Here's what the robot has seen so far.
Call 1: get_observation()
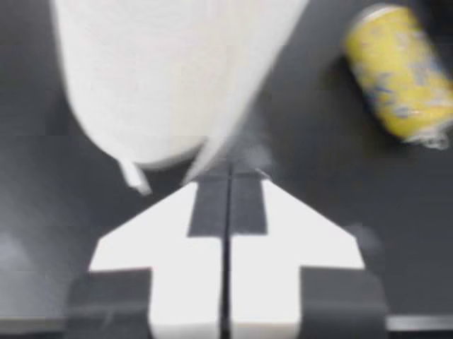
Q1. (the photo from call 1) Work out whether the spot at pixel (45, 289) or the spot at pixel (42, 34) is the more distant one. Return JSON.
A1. {"value": "spot at pixel (42, 34)"}

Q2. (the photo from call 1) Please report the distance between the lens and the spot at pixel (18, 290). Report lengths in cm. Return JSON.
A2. {"value_cm": 32.0}

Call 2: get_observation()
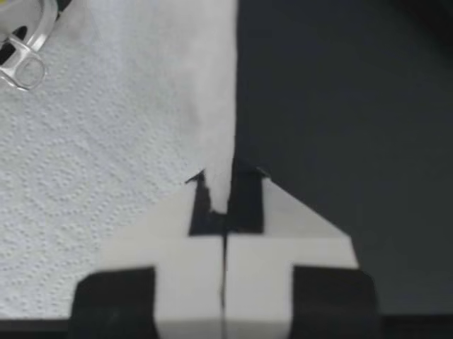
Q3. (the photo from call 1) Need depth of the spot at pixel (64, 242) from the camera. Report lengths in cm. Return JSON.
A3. {"value_cm": 34.0}

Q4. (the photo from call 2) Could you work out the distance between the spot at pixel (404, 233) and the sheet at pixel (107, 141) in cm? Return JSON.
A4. {"value_cm": 14.5}

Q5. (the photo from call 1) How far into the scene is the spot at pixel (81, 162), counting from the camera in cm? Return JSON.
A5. {"value_cm": 36.6}

